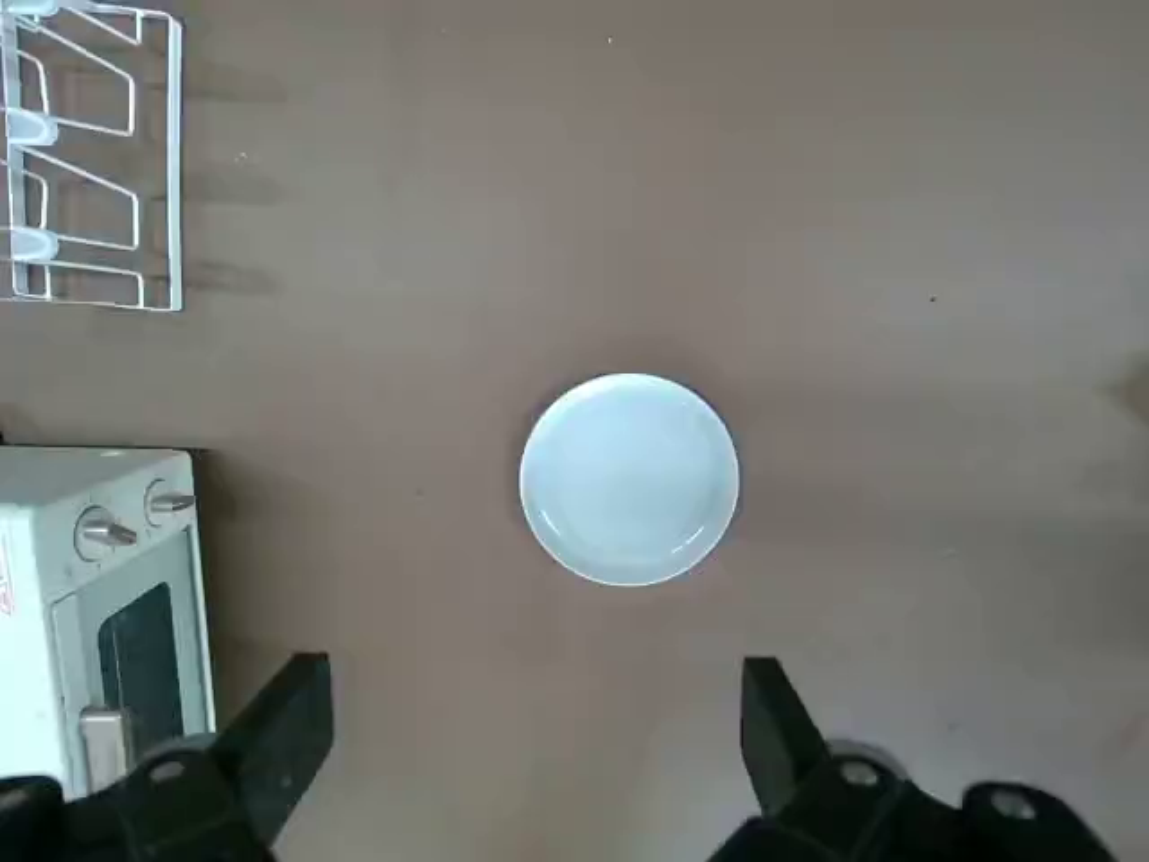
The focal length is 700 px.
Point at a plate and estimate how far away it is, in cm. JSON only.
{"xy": [629, 474], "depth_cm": 59.7}
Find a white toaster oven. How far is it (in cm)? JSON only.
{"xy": [105, 668], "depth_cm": 47.5}
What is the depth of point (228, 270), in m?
0.578
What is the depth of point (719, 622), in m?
0.632
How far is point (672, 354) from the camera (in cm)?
58.8
